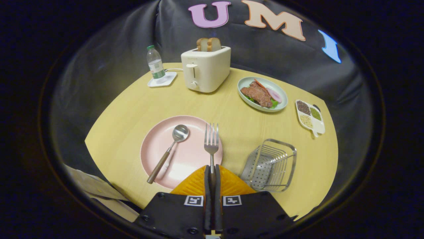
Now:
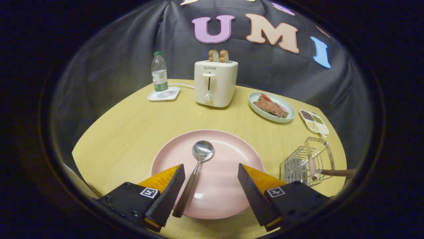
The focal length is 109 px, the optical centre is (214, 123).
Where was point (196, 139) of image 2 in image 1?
[177, 123]
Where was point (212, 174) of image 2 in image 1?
[183, 153]
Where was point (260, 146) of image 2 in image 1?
[234, 133]
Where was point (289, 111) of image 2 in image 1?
[282, 100]
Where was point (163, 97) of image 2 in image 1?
[160, 83]
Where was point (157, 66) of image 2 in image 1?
[151, 58]
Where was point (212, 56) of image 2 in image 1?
[200, 45]
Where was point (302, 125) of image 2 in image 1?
[294, 117]
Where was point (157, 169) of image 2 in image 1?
[146, 146]
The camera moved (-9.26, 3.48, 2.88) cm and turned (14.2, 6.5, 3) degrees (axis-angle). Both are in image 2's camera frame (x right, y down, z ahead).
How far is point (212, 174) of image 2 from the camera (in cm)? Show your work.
Match in image 1: (183, 153)
Lens distortion: too large to triangulate
Depth: about 18.6 cm
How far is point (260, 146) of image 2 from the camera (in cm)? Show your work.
Match in image 1: (234, 133)
Lens distortion: too large to triangulate
Depth: about 25.4 cm
